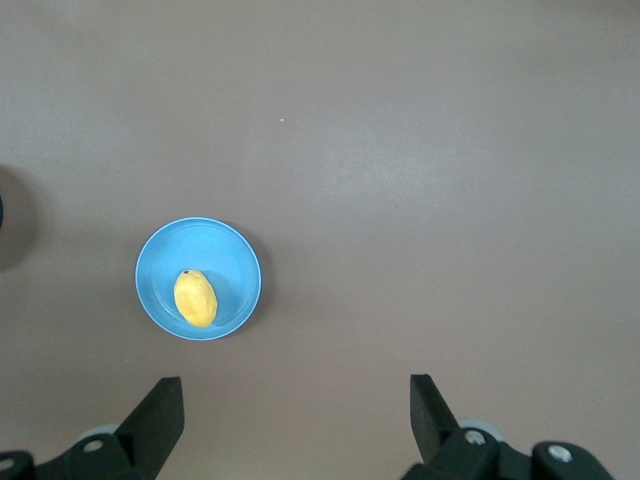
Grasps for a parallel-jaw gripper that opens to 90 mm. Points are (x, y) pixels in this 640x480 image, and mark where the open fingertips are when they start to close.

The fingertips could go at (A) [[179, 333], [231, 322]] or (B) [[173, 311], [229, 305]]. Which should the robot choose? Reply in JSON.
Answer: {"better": "B", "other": "slips"}

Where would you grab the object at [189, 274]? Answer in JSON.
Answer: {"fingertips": [[170, 296], [223, 287]]}

